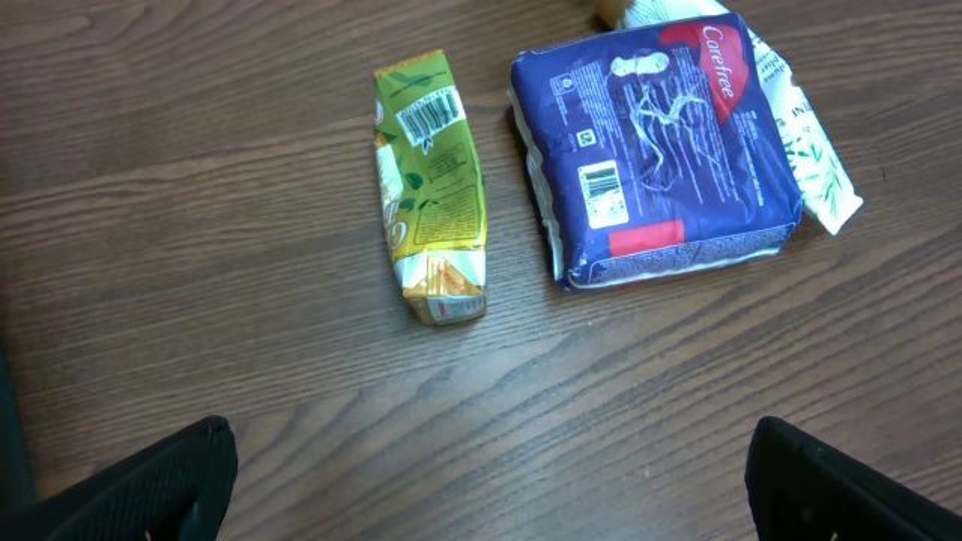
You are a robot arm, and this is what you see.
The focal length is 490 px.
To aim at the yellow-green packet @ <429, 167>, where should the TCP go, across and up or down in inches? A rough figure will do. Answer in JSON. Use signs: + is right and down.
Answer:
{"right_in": -1, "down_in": 0}
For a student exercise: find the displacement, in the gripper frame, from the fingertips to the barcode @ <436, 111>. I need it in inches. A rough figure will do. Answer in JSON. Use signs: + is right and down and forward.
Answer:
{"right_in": -1, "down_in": -1, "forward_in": 7}
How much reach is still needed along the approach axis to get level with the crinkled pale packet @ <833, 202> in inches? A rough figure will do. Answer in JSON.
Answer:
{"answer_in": 7}
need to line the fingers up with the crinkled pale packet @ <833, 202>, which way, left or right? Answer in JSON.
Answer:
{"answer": "right"}
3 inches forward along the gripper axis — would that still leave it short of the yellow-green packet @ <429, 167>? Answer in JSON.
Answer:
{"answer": true}
